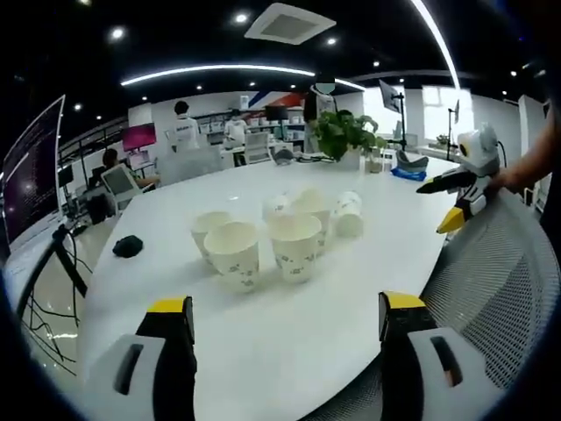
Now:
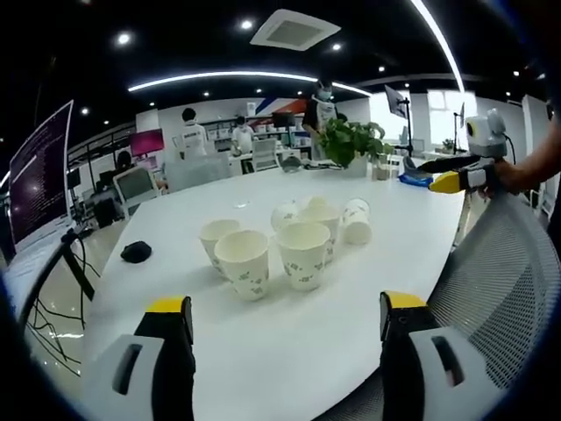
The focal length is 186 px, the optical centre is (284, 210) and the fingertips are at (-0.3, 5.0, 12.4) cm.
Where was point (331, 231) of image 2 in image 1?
[323, 223]
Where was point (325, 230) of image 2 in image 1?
[317, 221]
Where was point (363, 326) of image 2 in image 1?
[355, 317]
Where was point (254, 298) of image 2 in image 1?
[245, 290]
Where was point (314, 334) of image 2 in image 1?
[306, 327]
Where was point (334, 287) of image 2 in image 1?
[326, 279]
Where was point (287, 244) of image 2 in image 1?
[278, 236]
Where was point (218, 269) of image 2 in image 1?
[208, 262]
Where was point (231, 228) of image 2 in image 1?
[222, 220]
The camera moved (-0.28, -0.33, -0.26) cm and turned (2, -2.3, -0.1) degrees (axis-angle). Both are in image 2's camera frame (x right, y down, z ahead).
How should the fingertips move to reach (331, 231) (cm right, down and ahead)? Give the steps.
In image 1: (323, 223)
Lens distortion: small
Without the rotation = (323, 223) rotated by (-2, 2.3, 0.1) degrees = (331, 230)
Shift in y = 230 - 231 = -1 px, too small to triangulate
Depth ≈ 28.5 cm
Right of the camera ≈ 7.4 cm
Down from the camera ≈ 3.4 cm
Offset = (right, down, depth) - fingertips = (7.4, 3.4, 28.5) - (-0.3, 5.0, 12.4) = (7.7, -1.6, 16.1) cm
If I closed now, would that point be between the fingertips? no
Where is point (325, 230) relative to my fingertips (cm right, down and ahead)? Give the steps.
In image 1: (317, 221)
Lens distortion: small
Without the rotation = (317, 221) rotated by (-2, 2.3, 0.1) degrees = (325, 228)
Shift in y = 228 - 230 = -2 px, too small to triangulate
Depth ≈ 25.5 cm
Right of the camera = (x - centre x) × depth / focal length = (325 - 284) × 25.5 / 186 = 5.6 cm
Down from the camera = (y - centre y) × depth / focal length = (230 - 210) × 25.5 / 186 = 2.7 cm
Offset = (right, down, depth) - fingertips = (5.6, 2.7, 25.5) - (-0.3, 5.0, 12.4) = (5.9, -2.3, 13.1) cm
If I closed now, would that point be between the fingertips? no
